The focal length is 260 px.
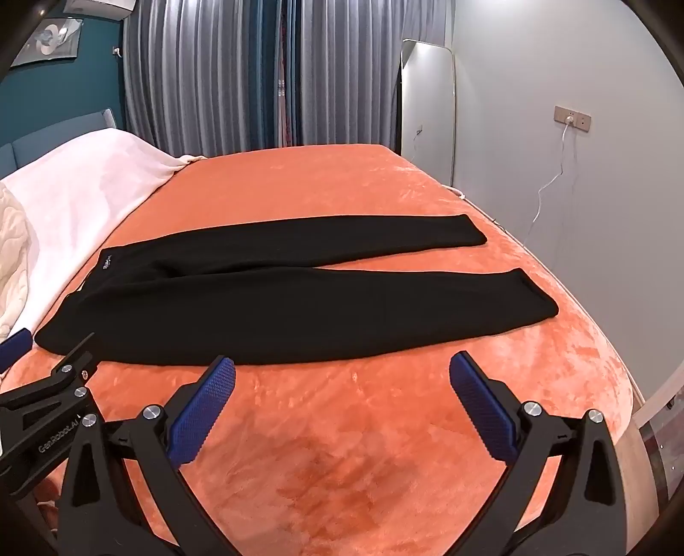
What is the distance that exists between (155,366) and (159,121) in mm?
2319

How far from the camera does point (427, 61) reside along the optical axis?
1880mm

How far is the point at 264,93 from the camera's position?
61.69 inches

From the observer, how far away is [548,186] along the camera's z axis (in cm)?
107.7

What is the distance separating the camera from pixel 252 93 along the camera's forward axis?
5.106ft

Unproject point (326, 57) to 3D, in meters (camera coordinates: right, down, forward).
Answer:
(-0.095, -1.641, 1.439)

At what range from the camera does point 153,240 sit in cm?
50.4

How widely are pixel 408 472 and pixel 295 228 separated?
1.502 feet

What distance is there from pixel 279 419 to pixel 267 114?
206.2 cm

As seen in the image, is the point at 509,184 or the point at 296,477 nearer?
the point at 296,477

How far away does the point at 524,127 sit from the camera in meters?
1.114

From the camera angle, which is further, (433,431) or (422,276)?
(422,276)

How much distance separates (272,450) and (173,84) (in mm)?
2450

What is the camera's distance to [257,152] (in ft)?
4.549

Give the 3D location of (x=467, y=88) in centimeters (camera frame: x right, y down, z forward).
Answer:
(101.6, -151.4, 150.9)

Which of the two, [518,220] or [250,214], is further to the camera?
[518,220]

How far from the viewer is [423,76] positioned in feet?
6.763
